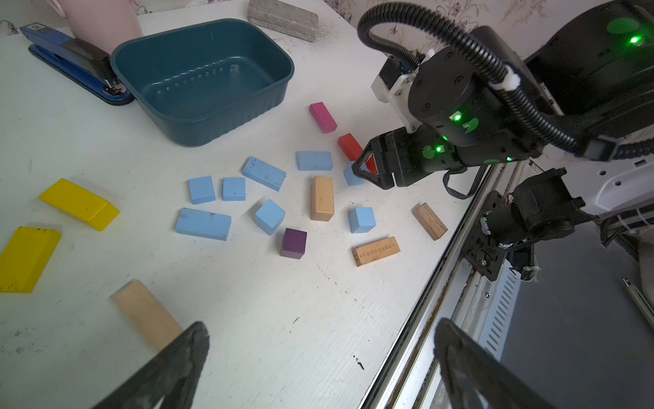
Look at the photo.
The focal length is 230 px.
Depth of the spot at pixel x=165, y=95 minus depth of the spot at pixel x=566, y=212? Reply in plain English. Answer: The distance from the camera to the spot at pixel x=165, y=95 exceeds that to the spot at pixel x=566, y=212 by 49 millimetres.
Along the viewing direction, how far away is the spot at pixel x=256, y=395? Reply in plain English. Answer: By my estimate, the spot at pixel x=256, y=395 is 249 millimetres from the camera.
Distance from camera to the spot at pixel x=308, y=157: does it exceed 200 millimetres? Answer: Yes.
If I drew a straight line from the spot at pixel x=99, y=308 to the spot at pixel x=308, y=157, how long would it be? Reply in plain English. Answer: As the crow flies, the spot at pixel x=99, y=308 to the spot at pixel x=308, y=157 is 313 millimetres.
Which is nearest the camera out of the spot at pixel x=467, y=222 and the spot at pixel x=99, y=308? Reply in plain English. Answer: Comparing the spot at pixel x=467, y=222 and the spot at pixel x=99, y=308, the smaller distance from the camera belongs to the spot at pixel x=99, y=308.
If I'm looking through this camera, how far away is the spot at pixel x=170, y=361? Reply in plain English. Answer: The distance from the camera to the spot at pixel x=170, y=361 is 71 millimetres.
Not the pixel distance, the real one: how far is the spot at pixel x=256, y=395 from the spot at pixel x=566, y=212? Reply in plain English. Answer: The 3D distance between the spot at pixel x=256, y=395 and the spot at pixel x=566, y=212 comes to 460 millimetres.
